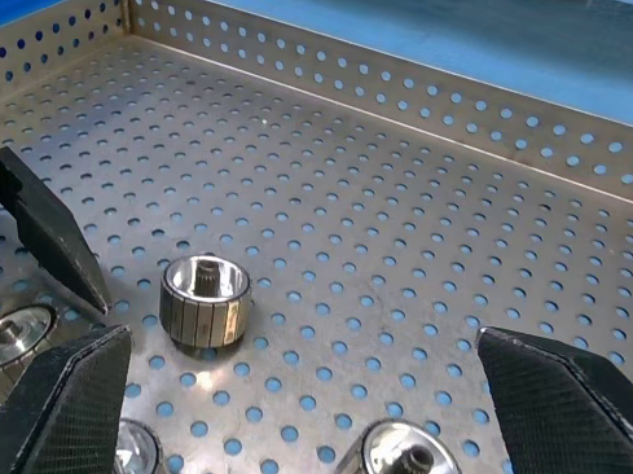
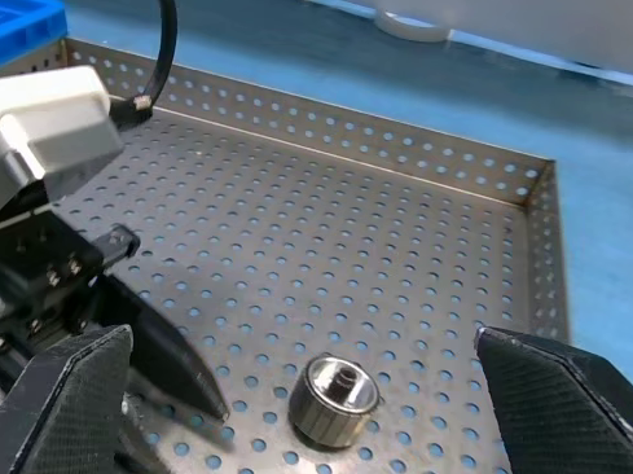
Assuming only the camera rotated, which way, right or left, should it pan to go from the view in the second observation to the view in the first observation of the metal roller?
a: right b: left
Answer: a
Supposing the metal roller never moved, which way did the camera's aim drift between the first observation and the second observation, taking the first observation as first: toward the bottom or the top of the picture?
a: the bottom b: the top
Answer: b
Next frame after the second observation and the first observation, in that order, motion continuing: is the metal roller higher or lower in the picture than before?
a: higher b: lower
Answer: a
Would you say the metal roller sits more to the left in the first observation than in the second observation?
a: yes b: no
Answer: a
